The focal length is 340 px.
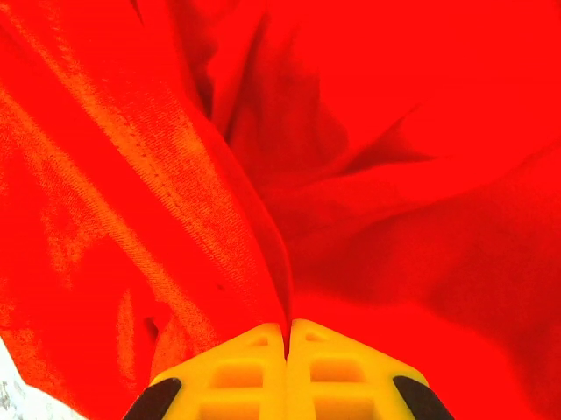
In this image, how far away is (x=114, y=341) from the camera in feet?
0.566

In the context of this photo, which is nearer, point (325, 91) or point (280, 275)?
point (280, 275)

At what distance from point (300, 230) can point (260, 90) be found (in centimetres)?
8.3

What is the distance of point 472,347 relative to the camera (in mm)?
129

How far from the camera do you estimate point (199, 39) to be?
20.2 centimetres

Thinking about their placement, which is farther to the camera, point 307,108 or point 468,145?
point 307,108

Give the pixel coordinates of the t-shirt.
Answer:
(264, 254)

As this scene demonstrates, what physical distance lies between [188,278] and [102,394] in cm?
10.6

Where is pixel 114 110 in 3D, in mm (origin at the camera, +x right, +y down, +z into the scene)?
(-57, -34, 116)

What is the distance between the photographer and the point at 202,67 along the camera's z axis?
0.200m

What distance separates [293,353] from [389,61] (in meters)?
0.128

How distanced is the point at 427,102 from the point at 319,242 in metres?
0.073

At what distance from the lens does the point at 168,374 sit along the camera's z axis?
0.217ft

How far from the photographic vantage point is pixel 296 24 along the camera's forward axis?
170 millimetres

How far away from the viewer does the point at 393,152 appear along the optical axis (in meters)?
0.144

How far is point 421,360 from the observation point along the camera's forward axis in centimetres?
13.2

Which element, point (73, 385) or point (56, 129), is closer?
point (56, 129)

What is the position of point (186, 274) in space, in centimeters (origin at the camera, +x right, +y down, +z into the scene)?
(-3.5, 2.3, 12.4)
